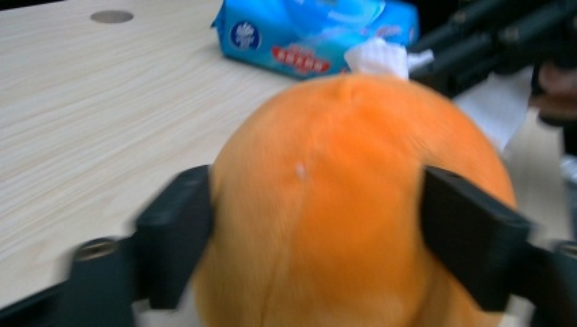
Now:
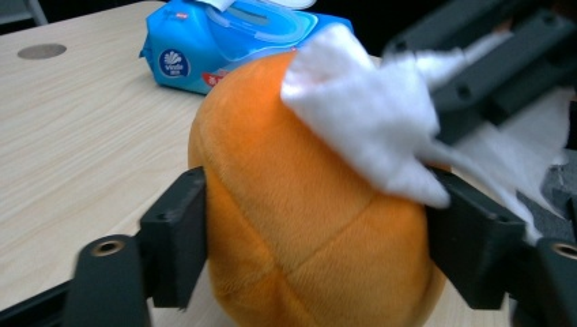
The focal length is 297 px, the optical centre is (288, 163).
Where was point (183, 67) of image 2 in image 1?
[253, 40]
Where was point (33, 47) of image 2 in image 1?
[103, 11]
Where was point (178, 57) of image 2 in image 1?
[251, 30]
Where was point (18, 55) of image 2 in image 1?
[91, 18]
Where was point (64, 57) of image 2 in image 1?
[134, 23]
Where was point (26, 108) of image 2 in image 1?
[105, 66]
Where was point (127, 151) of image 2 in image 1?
[201, 113]
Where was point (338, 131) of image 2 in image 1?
moved
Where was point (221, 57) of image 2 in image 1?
[293, 34]
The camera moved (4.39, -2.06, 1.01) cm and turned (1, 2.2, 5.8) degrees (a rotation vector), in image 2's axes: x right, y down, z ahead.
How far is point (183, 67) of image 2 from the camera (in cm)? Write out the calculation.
In image 1: (253, 40)
Lens distortion: small
Corrected for the turn = (253, 40) rotated by (-1, -2.2, -5.8) degrees = (230, 50)
Disparity in x = 230 - 183 = 47 px
Pixels from centre = 230 - 288 = -58 px
Depth = (focal length · move right - pixels from centre · move ahead) / disparity = (297 · 4.39 - (-58) · 1.01) / 47 = (1303.83 - (-58.58)) / 47 = 1362.41 / 47 = 29.0 cm
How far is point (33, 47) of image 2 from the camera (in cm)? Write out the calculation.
In image 1: (103, 11)
Lens distortion: small
Corrected for the turn = (103, 11) rotated by (-1, -2.2, -5.8) degrees = (74, 34)
Disparity in x = 74 - 33 = 41 px
Pixels from centre = 74 - 288 = -214 px
Depth = (focal length · move right - pixels from centre · move ahead) / disparity = (297 · 4.39 - (-214) · 1.01) / 41 = (1303.83 - (-216.14)) / 41 = 1519.97 / 41 = 37.1 cm
